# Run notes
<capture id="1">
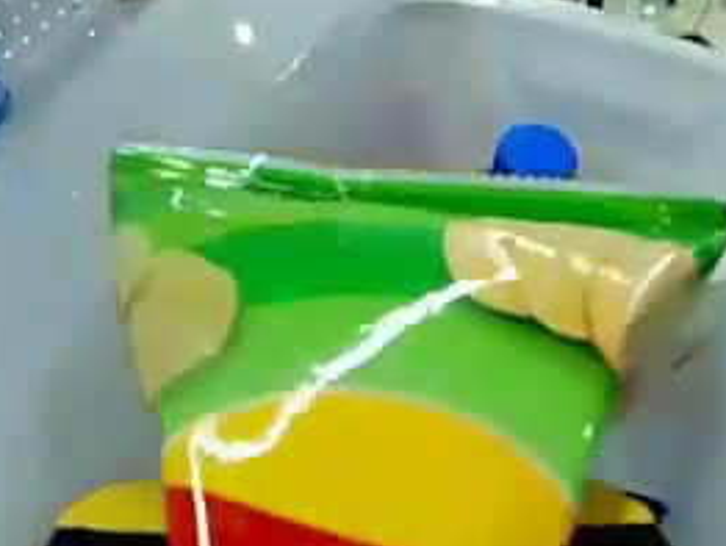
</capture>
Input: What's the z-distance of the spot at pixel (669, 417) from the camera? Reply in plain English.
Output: Relative to the camera, the spot at pixel (669, 417) sits at a depth of 14.8 inches.
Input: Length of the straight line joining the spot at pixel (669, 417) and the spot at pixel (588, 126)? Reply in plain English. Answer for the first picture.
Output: A string stretched from the spot at pixel (669, 417) to the spot at pixel (588, 126) would measure 8.7 inches.
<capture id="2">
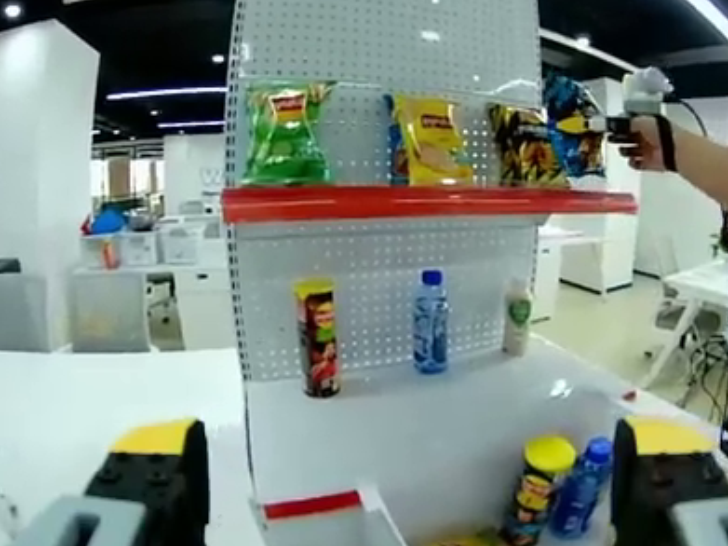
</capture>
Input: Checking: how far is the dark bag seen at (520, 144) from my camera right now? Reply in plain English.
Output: From the look of it, the dark bag seen at (520, 144) is 26.9 inches from the camera.
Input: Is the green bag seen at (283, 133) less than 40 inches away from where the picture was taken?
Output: yes
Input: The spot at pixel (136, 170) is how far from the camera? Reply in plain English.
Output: In this image, the depth of the spot at pixel (136, 170) is roughly 208.1 inches.
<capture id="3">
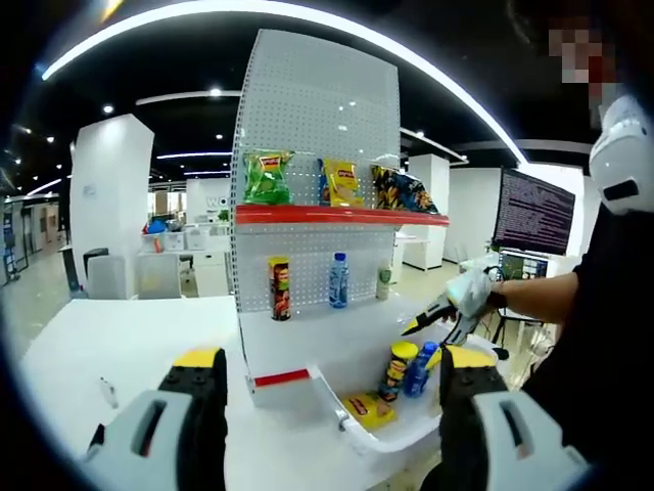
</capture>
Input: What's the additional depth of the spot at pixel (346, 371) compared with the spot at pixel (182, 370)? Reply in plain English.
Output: The distance from the camera to the spot at pixel (346, 371) exceeds that to the spot at pixel (182, 370) by 16.7 inches.
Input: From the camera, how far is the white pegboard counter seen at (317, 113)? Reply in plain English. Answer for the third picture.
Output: The camera depth at the white pegboard counter seen at (317, 113) is 27.9 inches.
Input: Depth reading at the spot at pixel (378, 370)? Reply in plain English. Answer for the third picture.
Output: The spot at pixel (378, 370) is at a depth of 21.3 inches.
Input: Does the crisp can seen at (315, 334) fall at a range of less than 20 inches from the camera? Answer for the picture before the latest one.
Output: no
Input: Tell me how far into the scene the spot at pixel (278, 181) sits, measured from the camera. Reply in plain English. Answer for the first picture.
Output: The distance between the camera and the spot at pixel (278, 181) comes out to 3.6 inches.
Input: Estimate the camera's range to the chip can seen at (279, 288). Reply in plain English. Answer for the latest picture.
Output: Relative to the camera, the chip can seen at (279, 288) sits at a depth of 25.8 inches.
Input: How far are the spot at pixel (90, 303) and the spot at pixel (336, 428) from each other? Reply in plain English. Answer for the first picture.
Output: Straight-line distance, the spot at pixel (90, 303) to the spot at pixel (336, 428): 10.0 inches.
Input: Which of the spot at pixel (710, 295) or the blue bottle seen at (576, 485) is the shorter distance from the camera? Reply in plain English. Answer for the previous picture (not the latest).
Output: Between the spot at pixel (710, 295) and the blue bottle seen at (576, 485), the lens is nearest to the blue bottle seen at (576, 485).
